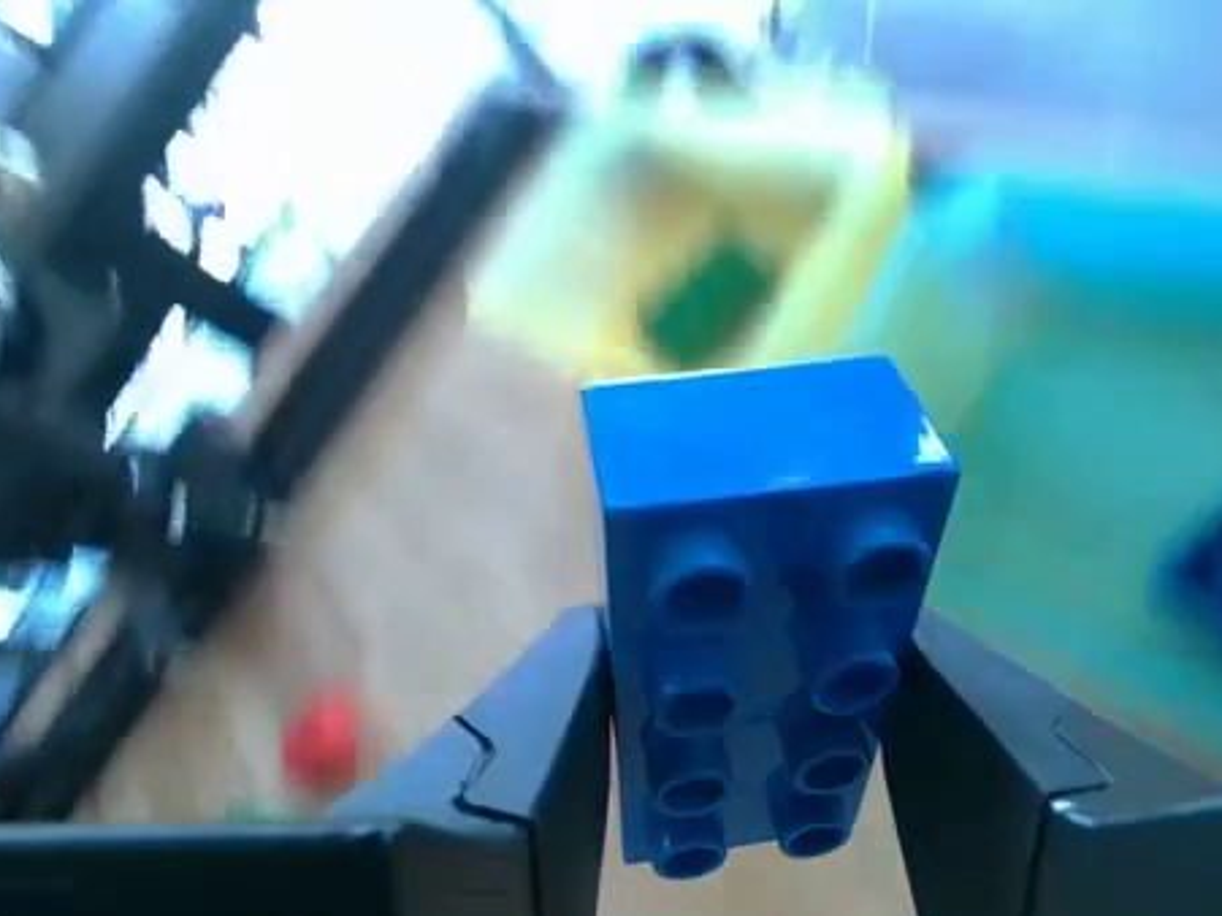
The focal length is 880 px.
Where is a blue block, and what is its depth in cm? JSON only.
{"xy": [773, 470], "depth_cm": 7.3}
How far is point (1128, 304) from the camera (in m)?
0.288
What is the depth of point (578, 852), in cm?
8.0
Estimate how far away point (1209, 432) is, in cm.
25.8
